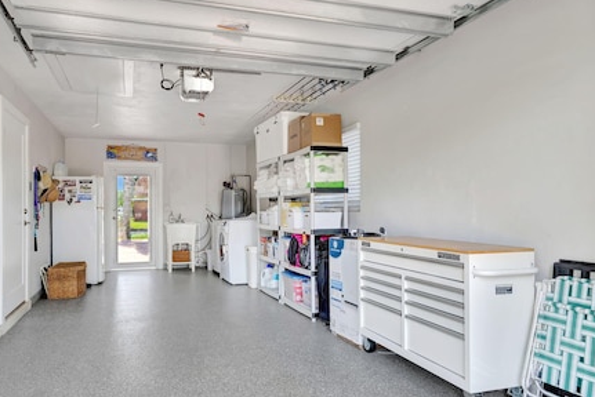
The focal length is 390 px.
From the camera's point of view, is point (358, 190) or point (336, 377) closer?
point (336, 377)

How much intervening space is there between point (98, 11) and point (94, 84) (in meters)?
1.89

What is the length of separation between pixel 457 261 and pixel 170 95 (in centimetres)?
380

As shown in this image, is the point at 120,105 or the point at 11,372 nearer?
the point at 11,372

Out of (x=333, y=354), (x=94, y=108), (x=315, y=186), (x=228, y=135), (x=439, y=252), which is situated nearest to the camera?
(x=439, y=252)

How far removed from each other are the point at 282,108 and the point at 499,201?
3.44 meters

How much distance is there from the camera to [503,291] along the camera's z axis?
2.44m

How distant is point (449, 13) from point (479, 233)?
1.54 metres

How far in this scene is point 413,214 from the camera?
3.69 meters

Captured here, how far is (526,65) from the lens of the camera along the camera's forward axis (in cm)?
270

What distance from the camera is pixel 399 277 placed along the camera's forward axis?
2893 millimetres

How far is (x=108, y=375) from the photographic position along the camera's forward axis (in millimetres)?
2587

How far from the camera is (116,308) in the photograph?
4472 millimetres

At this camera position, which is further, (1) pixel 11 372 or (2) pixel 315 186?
(2) pixel 315 186

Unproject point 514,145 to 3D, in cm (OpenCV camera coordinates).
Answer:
(137, -34, 276)

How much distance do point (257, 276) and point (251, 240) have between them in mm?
712

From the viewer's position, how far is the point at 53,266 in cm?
517

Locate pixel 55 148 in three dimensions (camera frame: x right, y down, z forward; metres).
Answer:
(-4.12, -0.86, 6.21)

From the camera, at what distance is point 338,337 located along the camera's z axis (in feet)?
12.0

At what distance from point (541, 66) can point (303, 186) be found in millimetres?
2485

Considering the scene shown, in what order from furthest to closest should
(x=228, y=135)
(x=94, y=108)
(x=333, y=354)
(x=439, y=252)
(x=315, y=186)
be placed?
(x=228, y=135), (x=94, y=108), (x=315, y=186), (x=333, y=354), (x=439, y=252)

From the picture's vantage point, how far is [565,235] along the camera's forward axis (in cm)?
247

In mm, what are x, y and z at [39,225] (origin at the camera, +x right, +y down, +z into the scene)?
(-3498, 363, 4880)
